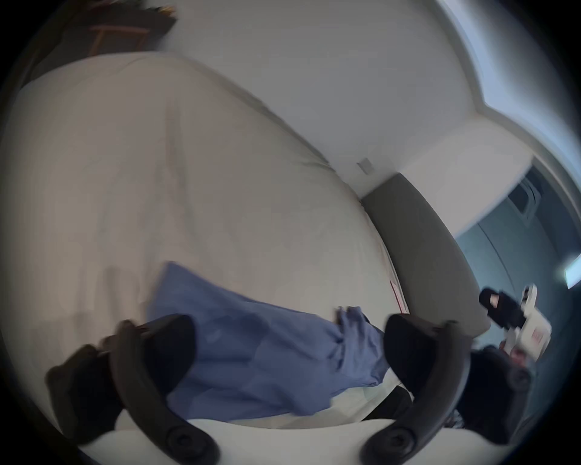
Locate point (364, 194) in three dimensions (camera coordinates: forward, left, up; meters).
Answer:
(1.605, -0.743, 0.388)

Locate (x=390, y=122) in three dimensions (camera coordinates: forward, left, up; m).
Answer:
(1.067, -0.820, 0.909)

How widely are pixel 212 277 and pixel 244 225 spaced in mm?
106

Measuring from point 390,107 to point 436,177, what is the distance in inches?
27.85

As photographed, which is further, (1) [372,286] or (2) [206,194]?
(1) [372,286]

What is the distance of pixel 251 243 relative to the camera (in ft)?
0.836

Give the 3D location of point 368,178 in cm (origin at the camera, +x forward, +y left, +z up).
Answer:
(147.8, -73.9, 51.9)

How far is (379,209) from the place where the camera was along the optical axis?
54.43 inches

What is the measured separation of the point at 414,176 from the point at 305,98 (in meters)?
1.162

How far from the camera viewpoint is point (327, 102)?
987mm

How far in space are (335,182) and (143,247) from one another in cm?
109.6

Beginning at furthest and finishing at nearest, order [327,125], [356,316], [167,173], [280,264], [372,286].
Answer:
[327,125], [372,286], [356,316], [280,264], [167,173]

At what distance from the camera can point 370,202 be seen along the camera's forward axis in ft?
4.902

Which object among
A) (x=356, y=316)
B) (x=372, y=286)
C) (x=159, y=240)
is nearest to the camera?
(x=159, y=240)

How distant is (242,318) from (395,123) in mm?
1636

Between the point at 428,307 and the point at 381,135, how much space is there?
133.4 centimetres

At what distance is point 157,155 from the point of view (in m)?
0.193

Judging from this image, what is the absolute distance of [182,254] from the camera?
166 millimetres

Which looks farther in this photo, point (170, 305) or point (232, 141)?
point (232, 141)

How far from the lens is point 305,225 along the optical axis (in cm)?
41.5

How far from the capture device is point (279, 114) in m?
1.049

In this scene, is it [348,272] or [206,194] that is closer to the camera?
[206,194]

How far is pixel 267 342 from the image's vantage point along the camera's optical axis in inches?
6.82
